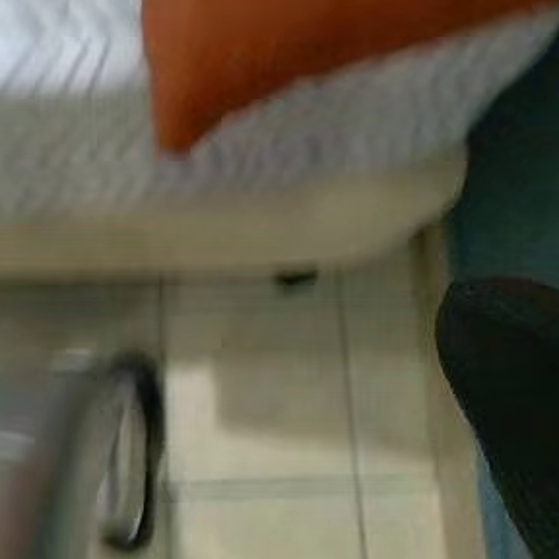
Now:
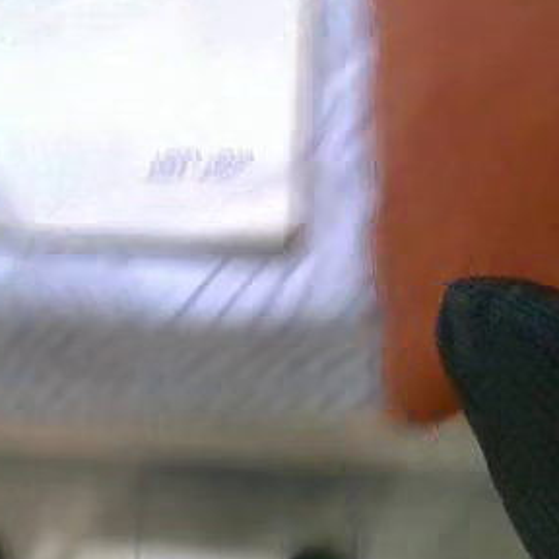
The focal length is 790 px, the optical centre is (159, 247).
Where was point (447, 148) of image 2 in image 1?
out of view
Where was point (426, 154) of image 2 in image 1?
out of view
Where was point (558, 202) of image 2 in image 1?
out of view
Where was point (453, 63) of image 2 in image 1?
out of view
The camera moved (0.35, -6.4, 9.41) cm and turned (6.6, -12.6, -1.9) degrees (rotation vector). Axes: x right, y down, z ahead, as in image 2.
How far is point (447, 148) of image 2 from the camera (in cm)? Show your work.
Same point in image 1: out of view, so can't triangulate
Estimated depth ≈ 20.6 cm
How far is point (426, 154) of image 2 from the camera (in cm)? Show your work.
Same point in image 1: out of view, so can't triangulate
Estimated depth ≈ 21.5 cm
